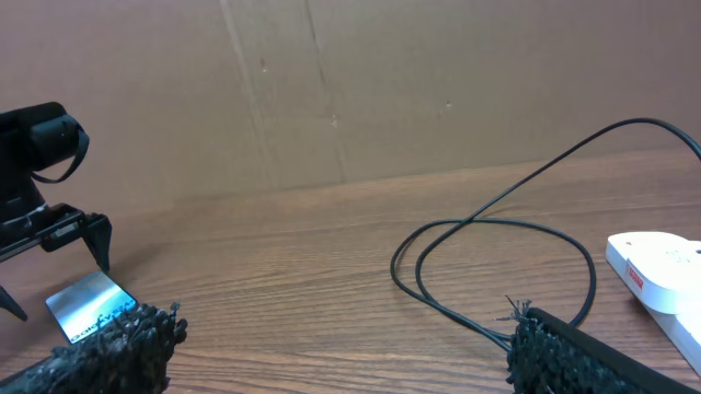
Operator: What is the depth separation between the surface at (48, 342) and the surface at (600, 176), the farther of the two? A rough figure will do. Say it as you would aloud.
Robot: Seven centimetres.
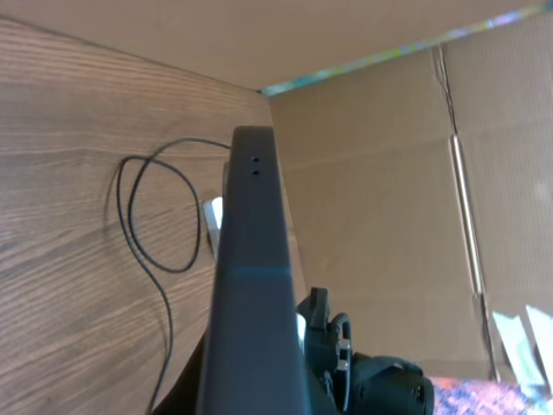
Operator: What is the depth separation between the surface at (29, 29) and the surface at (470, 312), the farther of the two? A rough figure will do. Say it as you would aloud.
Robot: Forty-eight centimetres.
